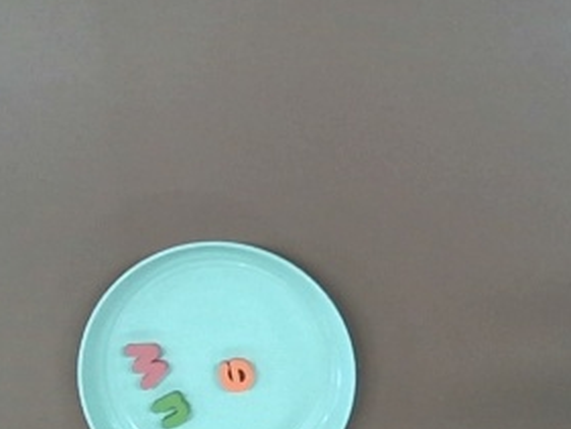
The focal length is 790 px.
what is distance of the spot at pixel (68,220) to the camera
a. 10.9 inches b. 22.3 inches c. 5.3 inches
b.
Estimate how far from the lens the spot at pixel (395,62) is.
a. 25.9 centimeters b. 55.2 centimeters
b.
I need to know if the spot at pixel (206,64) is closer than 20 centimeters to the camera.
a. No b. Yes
a.
